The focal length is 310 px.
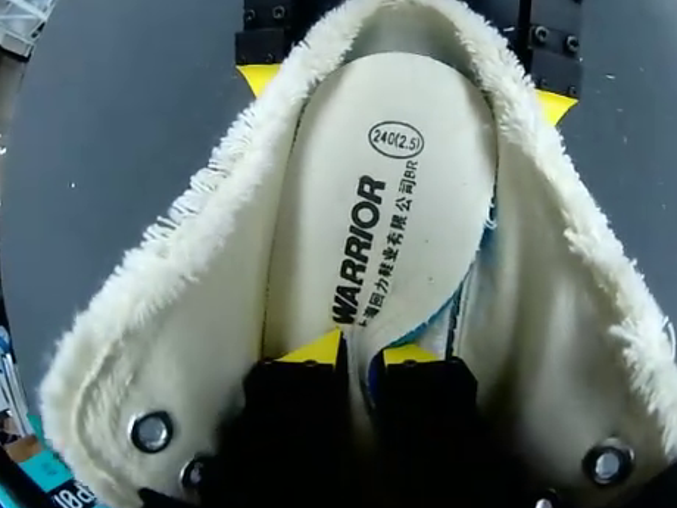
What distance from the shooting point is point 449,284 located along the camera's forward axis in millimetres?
88

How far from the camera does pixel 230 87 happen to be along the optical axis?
123 mm

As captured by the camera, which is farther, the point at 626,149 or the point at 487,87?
the point at 626,149

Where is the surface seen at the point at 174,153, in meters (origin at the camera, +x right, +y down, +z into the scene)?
(-0.081, -0.046, 0.131)

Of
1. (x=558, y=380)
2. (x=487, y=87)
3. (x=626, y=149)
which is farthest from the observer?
(x=626, y=149)

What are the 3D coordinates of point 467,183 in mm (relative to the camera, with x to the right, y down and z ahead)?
(38, -20, 84)

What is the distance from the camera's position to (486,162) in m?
0.082

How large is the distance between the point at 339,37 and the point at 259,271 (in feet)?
0.230

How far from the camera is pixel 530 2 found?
0.194ft

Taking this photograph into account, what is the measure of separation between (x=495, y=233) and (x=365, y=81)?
61 millimetres

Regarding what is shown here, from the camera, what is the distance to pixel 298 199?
3.64 inches

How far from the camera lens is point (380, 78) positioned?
0.282ft

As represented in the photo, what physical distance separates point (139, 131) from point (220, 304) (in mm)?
134

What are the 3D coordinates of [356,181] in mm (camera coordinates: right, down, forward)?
(5, -21, 90)

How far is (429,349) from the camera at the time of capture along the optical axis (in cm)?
9.4

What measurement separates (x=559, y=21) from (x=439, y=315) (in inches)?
4.15

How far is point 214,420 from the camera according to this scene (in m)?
0.057

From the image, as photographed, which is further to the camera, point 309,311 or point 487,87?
point 309,311

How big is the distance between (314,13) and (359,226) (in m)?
0.107

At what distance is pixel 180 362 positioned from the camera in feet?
0.164

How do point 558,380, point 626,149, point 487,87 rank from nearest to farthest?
point 558,380
point 487,87
point 626,149

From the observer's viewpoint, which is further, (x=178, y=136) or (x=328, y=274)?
(x=178, y=136)

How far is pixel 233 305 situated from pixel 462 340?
0.068 m
